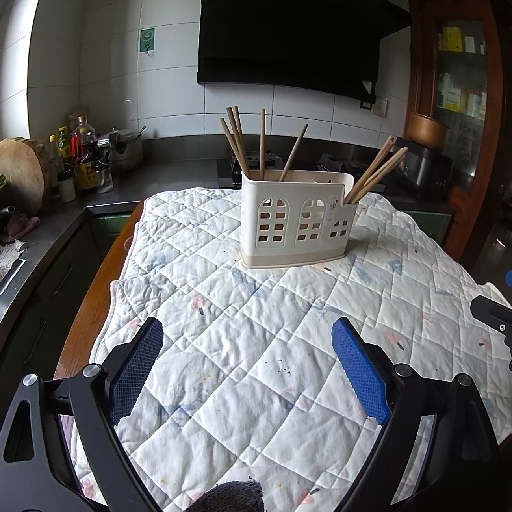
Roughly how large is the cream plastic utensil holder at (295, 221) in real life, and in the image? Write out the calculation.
Real size ≈ 15.8 cm
Edge pixels: (298, 265), (299, 170)
Size in pixels = sqrt((299 - 298)^2 + (265 - 170)^2) = 95 px
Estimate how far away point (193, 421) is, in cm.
19.2
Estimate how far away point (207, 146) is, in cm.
108.6
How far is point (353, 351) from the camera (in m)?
0.089
